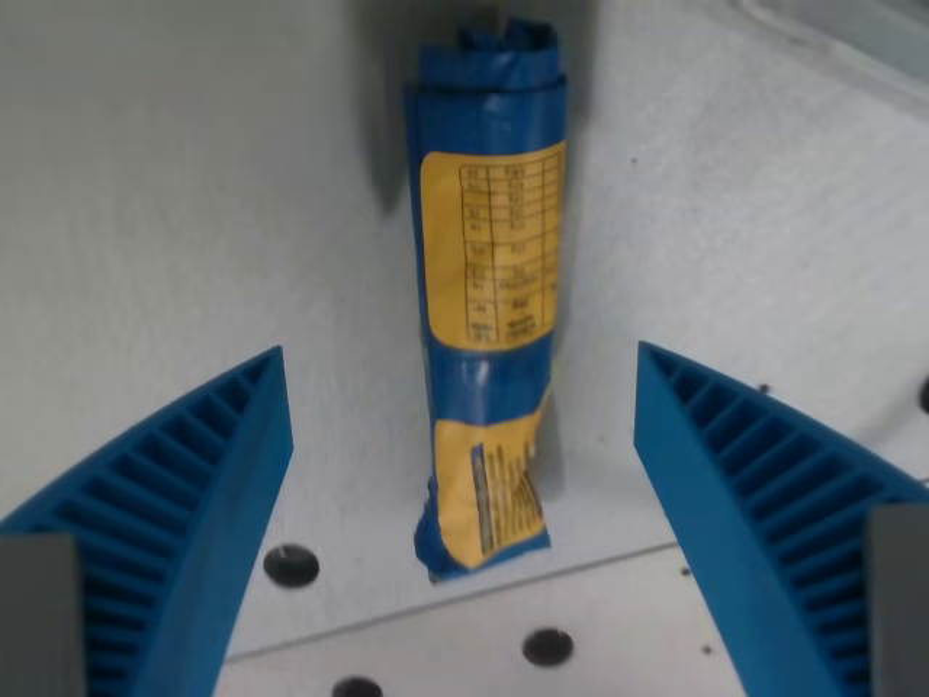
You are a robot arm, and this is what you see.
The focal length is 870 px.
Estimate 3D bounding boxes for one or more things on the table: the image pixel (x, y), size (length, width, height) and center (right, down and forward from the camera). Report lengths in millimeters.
1. blue and yellow packet: [486, 115]; [147, 36, 35]; [5, -7, 234] mm

